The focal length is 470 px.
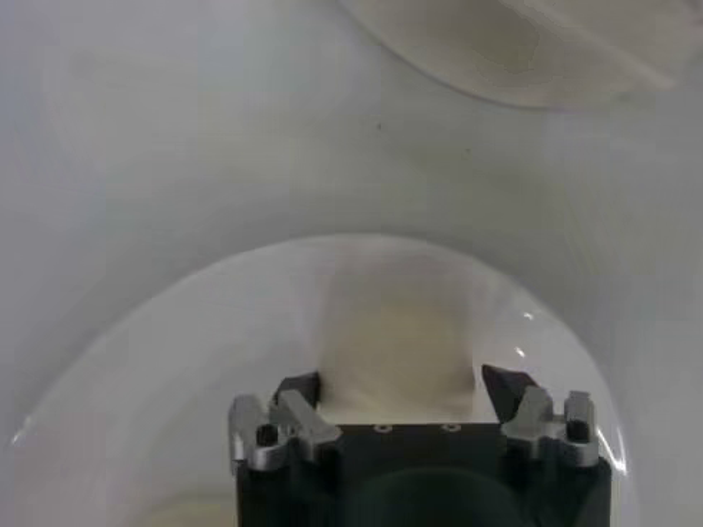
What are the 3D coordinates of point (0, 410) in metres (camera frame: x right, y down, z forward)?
(-0.153, 0.064, 0.214)

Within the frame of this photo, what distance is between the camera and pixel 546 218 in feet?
0.874

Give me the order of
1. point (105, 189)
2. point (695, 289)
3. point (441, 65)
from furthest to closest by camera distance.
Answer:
point (695, 289) → point (441, 65) → point (105, 189)

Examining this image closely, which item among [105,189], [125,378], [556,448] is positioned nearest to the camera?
[556,448]

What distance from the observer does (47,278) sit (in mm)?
219

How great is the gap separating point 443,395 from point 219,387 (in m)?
0.111

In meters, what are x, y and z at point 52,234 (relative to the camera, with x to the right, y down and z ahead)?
(-0.134, -0.013, 0.220)

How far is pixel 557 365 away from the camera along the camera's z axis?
0.240 m

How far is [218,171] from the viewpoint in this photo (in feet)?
0.767

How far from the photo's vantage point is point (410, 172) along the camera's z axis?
0.826 ft

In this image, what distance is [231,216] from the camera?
0.234 metres

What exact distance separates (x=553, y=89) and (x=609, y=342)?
153mm

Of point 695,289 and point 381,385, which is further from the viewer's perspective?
point 695,289

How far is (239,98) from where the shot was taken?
23.7 cm

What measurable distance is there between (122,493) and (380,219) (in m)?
0.173

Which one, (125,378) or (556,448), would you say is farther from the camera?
(125,378)

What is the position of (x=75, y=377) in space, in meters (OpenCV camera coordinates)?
(-0.111, 0.046, 0.196)

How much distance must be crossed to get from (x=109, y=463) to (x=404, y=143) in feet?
0.672

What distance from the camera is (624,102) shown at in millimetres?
279

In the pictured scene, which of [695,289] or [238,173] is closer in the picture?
[238,173]

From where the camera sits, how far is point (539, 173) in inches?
10.49

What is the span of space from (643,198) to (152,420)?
297 mm

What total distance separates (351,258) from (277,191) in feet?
0.180
